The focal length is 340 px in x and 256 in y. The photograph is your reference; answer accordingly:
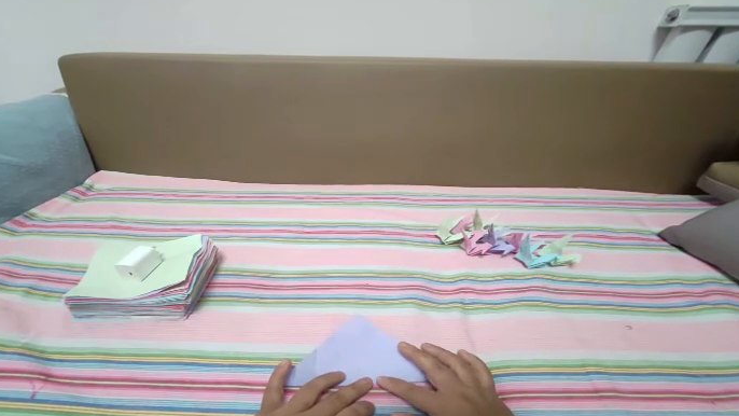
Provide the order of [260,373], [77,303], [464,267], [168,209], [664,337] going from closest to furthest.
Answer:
1. [260,373]
2. [77,303]
3. [664,337]
4. [464,267]
5. [168,209]

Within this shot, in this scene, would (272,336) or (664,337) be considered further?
(664,337)

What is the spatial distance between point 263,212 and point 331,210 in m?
0.14

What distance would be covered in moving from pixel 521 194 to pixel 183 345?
84.2 cm

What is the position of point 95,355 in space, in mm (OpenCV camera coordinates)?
(-307, 218, 351)

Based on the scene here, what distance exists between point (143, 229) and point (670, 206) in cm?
111.7

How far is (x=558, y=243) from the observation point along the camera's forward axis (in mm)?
557

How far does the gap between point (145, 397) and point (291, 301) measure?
19.8 centimetres

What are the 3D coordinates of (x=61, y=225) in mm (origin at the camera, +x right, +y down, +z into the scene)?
(-577, 44, 598)

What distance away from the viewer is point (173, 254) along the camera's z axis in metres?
0.46

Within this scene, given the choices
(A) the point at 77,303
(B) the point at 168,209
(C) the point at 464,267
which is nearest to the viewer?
(A) the point at 77,303

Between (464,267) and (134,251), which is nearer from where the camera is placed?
(134,251)

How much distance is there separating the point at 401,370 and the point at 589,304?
28.6 centimetres

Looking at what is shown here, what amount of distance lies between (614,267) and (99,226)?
899mm

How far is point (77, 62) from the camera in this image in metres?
0.72

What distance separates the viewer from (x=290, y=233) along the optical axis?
616 millimetres

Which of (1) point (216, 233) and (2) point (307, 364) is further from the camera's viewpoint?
(1) point (216, 233)

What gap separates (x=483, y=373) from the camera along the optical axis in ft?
1.14

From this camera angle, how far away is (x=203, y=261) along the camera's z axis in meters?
0.45

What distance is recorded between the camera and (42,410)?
29.4 centimetres

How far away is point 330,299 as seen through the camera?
45.9cm

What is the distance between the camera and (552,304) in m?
0.47

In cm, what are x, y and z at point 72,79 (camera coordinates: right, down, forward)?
(-66.5, -38.0, 73.8)
